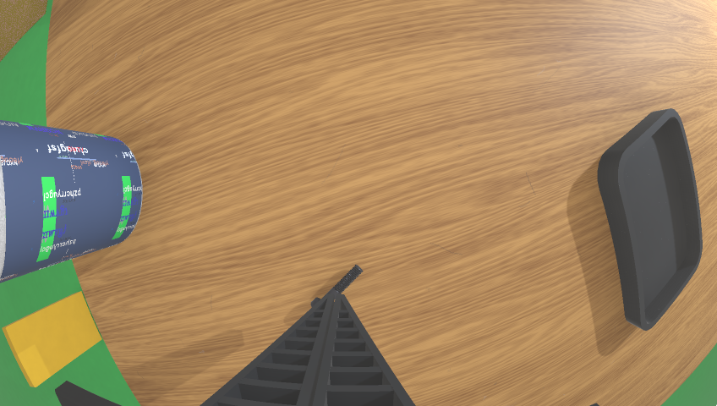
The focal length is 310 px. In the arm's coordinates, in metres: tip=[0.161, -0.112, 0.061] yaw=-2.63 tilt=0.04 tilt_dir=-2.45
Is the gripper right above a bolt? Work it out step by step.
Bolt: at (342, 283)
Going straight down, the gripper lands at: (336, 285)
Error right in the image ≈ 0.003 m
Error up in the image ≈ 0.002 m
Image right, in the arm's axes = (cos(yaw), sin(yaw)) = (cos(-2.63), sin(-2.63)) = (-0.872, -0.490)
Image up, in the arm's axes = (-sin(yaw), cos(yaw)) = (0.490, -0.872)
Move = error right × image right + error up × image up = 0.003 × (-0.872, -0.490) + 0.002 × (0.490, -0.872) = (-0.002, -0.003) m
Target = tip + move = (0.161, -0.112) + (-0.002, -0.003) = (0.159, -0.115) m
Distance to move = √((-0.002)² + (-0.003)²) = 0.004 m
Lined up (within 0.02 m)? 0.004 < 0.02, so yes
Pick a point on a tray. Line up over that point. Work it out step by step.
Tray: at (654, 214)
Going straight down, the gripper lands at: (336, 285)
Error right in the image ≈ 0.268 m
Error up in the image ≈ 0.034 m
Image right, in the arm's axes = (cos(yaw), sin(yaw)) = (cos(-2.63), sin(-2.63)) = (-0.872, -0.490)
Image up, in the arm's axes = (-sin(yaw), cos(yaw)) = (0.490, -0.872)
Move = error right × image right + error up × image up = 0.268 × (-0.872, -0.490) + 0.034 × (0.490, -0.872) = (-0.217, -0.161) m
Target = tip + move = (0.161, -0.112) + (-0.217, -0.161) = (-0.056, -0.273) m
Distance to move = √((-0.217)² + (-0.161)²) = 0.270 m
Lined up before the move (within 0.02 m)? 0.270 ≥ 0.02, so no
